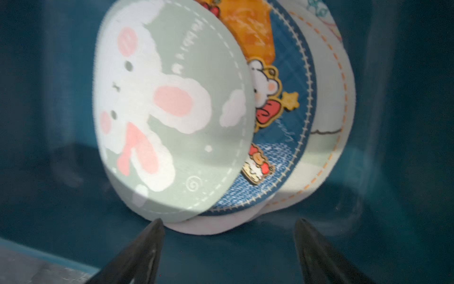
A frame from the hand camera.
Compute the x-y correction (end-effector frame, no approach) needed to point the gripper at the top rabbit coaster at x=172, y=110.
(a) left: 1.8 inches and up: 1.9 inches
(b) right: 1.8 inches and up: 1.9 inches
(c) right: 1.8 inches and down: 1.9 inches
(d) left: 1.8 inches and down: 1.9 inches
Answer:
a
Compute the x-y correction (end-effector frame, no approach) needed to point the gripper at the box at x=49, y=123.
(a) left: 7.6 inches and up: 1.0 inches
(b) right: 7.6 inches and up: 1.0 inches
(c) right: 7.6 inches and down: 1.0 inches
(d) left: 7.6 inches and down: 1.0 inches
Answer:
a
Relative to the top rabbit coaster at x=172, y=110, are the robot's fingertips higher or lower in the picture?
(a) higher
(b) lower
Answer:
b
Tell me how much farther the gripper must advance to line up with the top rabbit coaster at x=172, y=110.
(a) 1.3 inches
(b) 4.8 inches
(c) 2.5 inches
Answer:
c
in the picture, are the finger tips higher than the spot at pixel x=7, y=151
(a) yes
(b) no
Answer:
b
